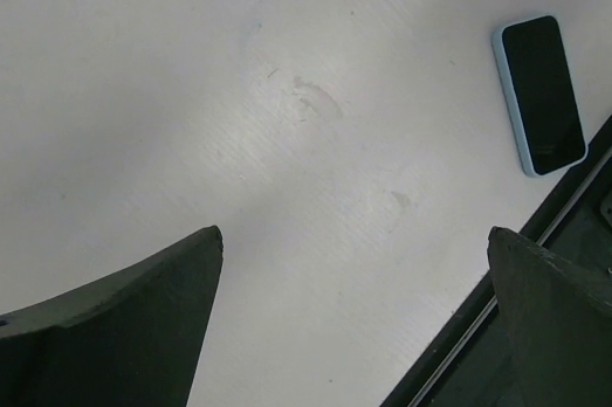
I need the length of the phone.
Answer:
About 14.7 centimetres.
